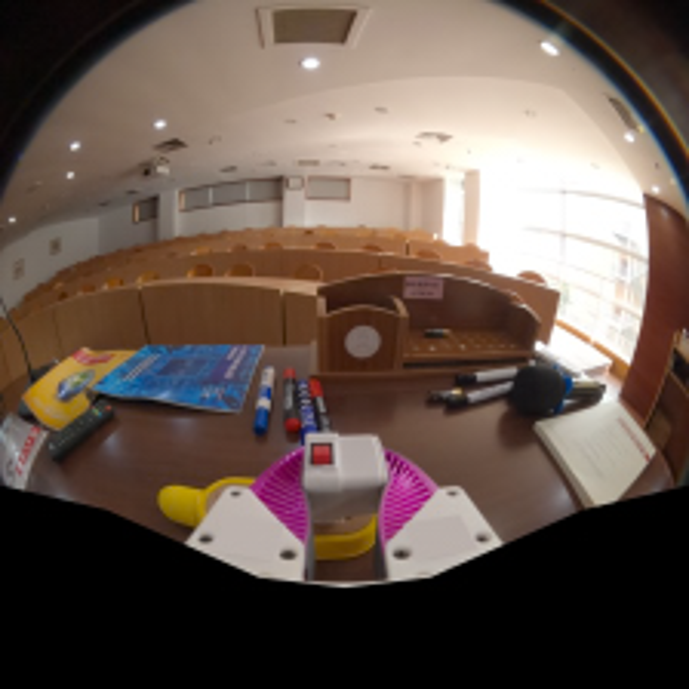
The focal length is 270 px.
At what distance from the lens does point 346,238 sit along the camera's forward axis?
11.427 feet

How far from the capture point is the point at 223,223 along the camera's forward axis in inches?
237.17

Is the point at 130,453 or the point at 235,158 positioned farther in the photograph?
the point at 235,158

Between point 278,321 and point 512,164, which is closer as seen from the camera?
point 278,321

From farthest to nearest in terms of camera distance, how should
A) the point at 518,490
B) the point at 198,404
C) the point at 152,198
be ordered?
the point at 152,198 > the point at 198,404 > the point at 518,490

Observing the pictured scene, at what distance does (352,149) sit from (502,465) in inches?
185.19

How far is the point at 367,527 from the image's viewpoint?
150mm

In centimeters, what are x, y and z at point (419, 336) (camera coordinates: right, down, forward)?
(13.1, -1.2, 45.9)

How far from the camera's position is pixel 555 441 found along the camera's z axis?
0.237 meters

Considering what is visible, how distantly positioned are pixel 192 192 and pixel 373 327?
775.8cm

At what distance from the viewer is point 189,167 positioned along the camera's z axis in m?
3.355

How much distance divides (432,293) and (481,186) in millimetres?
5270

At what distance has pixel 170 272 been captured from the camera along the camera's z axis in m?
3.176

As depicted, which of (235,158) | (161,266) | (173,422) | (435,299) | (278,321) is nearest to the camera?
(173,422)

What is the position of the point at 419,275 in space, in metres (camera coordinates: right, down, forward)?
(0.132, -0.120, 0.450)

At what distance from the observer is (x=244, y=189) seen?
5761 mm

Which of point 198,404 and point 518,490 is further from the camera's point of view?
point 198,404

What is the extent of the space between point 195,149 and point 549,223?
222.94 inches

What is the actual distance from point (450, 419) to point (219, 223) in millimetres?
7391

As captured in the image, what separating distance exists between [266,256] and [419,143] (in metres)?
2.758

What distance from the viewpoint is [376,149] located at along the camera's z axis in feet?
11.462

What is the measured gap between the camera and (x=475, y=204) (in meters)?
4.371

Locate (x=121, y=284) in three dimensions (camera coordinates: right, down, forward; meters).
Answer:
(-3.108, -0.819, 2.671)
